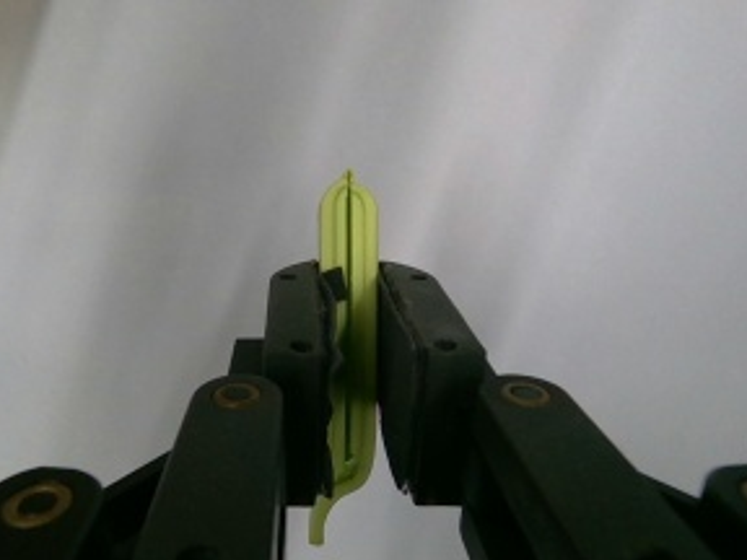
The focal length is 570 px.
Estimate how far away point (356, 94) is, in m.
0.158
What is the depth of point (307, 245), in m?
0.162
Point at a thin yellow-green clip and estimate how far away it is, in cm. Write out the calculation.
Position in the image: (348, 338)
Edge pixels: (342, 497), (352, 173)
Span in pixels = √((352 − 342)² + (497 − 173)²) = 324 px
Physical span ≈ 5.8 cm
Depth = focal length × physical span ÷ span in pixels = 570 × 5.8 ÷ 324 = 10.2 cm
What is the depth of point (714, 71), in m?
0.150
